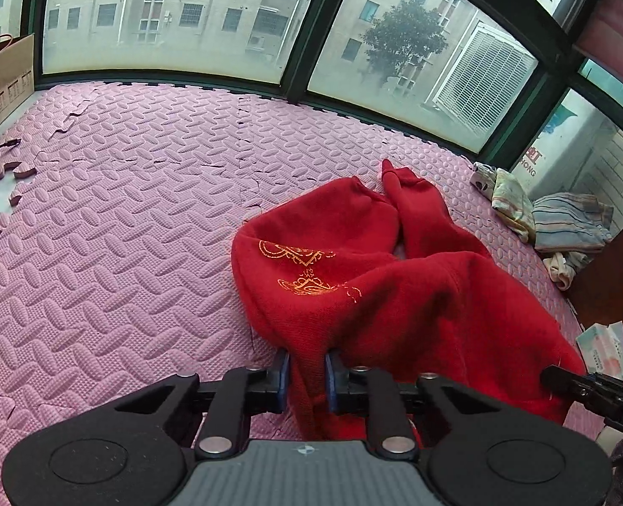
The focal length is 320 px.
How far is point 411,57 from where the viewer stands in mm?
593

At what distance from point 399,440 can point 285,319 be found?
11.4cm

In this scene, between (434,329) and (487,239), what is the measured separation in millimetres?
395

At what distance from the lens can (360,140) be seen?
563 mm

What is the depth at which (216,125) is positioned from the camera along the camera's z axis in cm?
43.1

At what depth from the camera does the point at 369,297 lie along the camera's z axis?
173 millimetres

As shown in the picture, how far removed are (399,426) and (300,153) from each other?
0.43m

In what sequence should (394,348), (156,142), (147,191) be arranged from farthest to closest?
(156,142)
(147,191)
(394,348)

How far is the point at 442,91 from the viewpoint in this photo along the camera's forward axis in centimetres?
66.9

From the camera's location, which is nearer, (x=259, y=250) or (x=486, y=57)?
(x=259, y=250)

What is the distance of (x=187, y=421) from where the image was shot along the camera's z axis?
0.07 metres

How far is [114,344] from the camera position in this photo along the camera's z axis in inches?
7.33

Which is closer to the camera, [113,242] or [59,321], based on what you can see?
[59,321]

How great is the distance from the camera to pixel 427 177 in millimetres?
563

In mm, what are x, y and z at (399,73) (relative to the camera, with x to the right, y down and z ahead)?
(205, -423, 626)

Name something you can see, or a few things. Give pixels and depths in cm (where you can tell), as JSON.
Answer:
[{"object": "red hoodie", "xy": [389, 277], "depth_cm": 18.2}, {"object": "window", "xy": [162, 25]}, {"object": "pink mat", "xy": [116, 235], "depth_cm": 25.0}]

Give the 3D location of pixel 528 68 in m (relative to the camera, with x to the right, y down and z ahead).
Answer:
(0.596, -0.530, 0.599)

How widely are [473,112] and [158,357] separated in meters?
0.90
